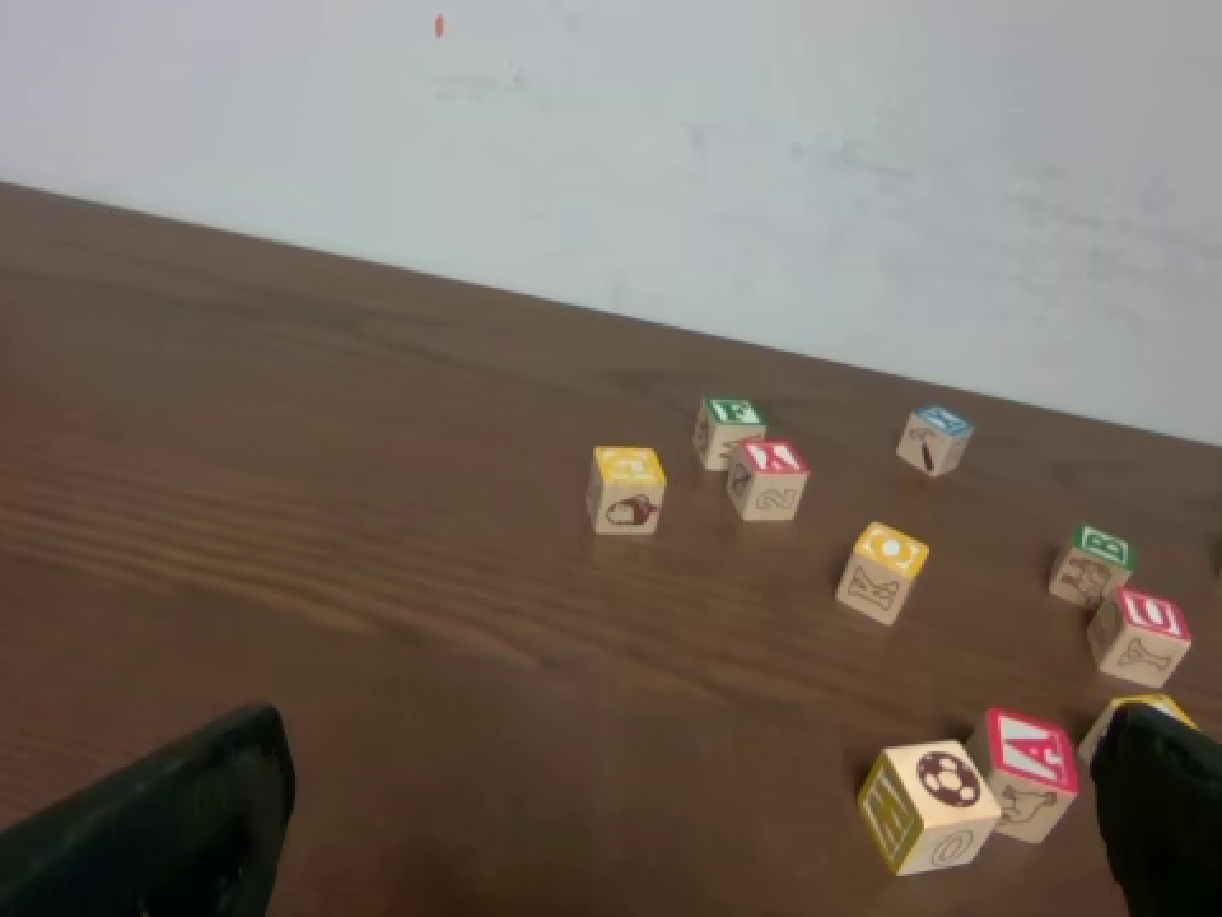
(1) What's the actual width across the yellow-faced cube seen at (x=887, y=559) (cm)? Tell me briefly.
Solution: Around 2.8 cm, I'd say.
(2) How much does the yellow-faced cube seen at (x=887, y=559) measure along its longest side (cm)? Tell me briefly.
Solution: 4.1 cm or so.
